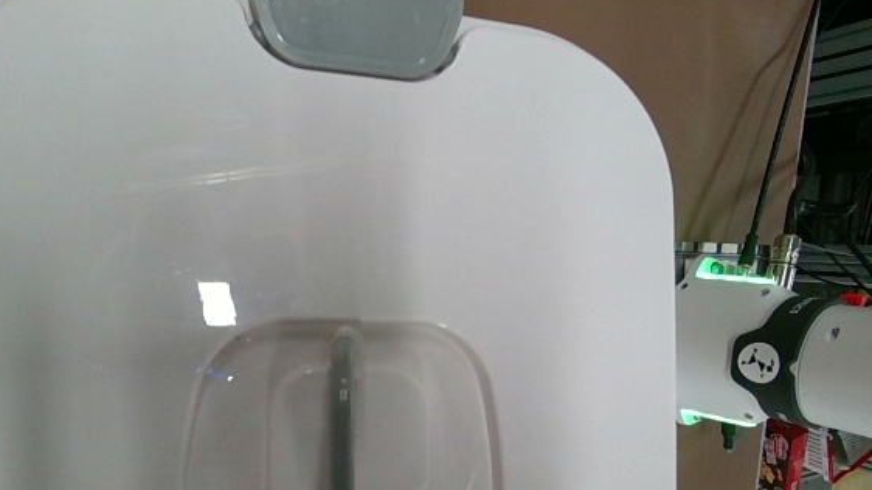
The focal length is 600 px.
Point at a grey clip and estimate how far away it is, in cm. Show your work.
Pixel: (325, 19)
Edges: (252, 7), (454, 41)
Apparent size = √((454 − 252)² + (41 − 7)²) = 205 px
True size ≈ 6.2 cm
Distance from the camera = focal length × true size ÷ apparent size = 600 × 6.2 ÷ 205 = 18.1 cm
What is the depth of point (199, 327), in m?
0.195
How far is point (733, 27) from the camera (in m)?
0.614
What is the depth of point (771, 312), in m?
0.534
